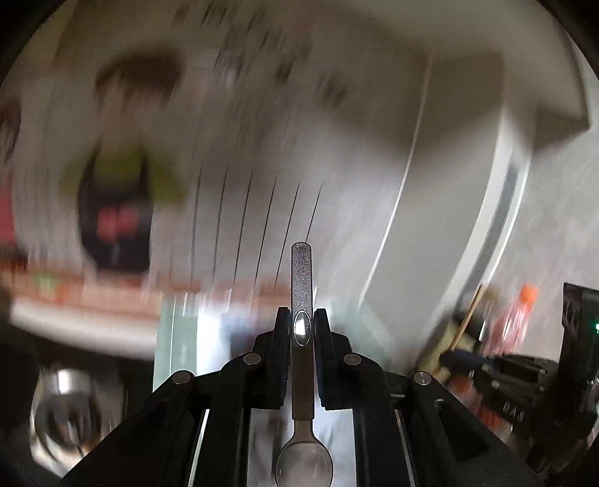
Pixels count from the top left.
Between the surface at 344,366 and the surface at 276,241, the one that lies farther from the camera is the surface at 276,241.
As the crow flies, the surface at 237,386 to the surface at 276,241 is 35.5 centimetres.
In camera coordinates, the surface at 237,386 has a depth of 6.5 centimetres.
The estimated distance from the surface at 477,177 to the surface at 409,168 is 16.7 centimetres.
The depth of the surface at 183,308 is 38.9 centimetres.
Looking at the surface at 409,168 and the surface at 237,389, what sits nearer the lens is the surface at 237,389.
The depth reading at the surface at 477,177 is 27.5 centimetres.
